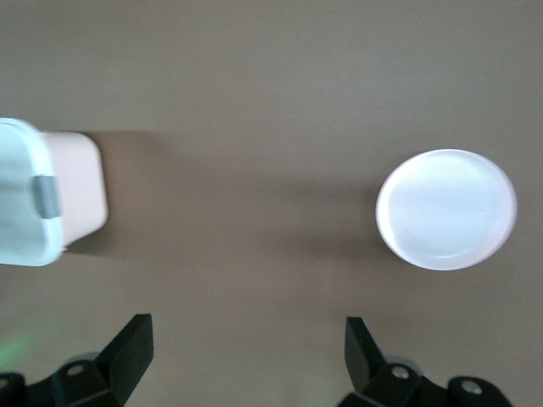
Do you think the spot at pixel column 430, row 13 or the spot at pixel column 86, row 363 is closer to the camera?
The spot at pixel column 86, row 363

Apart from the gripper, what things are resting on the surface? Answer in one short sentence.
There is a round white plate and a white container with a pale blue-green lid.

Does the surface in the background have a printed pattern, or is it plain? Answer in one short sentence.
The surface is plain greyish-brown, with only soft shadows on it.

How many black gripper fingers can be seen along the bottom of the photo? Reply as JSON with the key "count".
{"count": 2}

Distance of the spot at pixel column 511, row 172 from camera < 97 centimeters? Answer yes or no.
Yes

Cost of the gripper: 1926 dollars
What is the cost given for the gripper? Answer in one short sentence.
The gripper costs 1926 dollars.

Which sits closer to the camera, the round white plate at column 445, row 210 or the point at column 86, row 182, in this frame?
The round white plate

